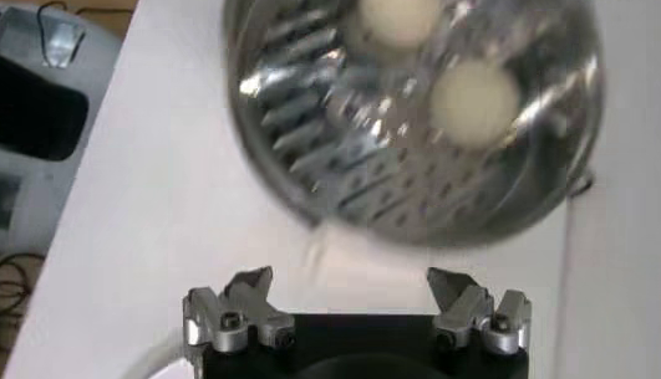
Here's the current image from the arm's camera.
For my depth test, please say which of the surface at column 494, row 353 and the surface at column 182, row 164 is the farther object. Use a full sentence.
Between the surface at column 494, row 353 and the surface at column 182, row 164, the greater distance from the camera belongs to the surface at column 182, row 164.

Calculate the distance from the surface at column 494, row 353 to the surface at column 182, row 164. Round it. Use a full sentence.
The surface at column 494, row 353 and the surface at column 182, row 164 sit about 0.40 m from each other.

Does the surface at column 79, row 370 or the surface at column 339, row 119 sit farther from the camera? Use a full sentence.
Between the surface at column 79, row 370 and the surface at column 339, row 119, the more distant from the lens is the surface at column 79, row 370.

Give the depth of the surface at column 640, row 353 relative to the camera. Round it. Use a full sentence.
The scene depth at the surface at column 640, row 353 is 0.52 m.

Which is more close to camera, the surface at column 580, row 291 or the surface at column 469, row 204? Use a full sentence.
Comparing how far the surface at column 580, row 291 and the surface at column 469, row 204 are from the camera, the nearer is the surface at column 469, row 204.

